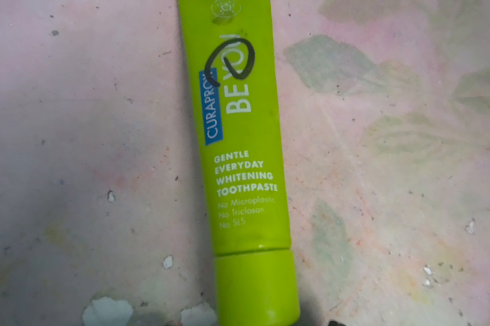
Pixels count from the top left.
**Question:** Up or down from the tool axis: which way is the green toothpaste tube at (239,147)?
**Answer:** up

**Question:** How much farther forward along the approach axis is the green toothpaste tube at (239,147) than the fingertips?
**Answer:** approx. 0.026 meters

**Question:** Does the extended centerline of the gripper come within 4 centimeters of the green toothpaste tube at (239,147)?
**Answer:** no

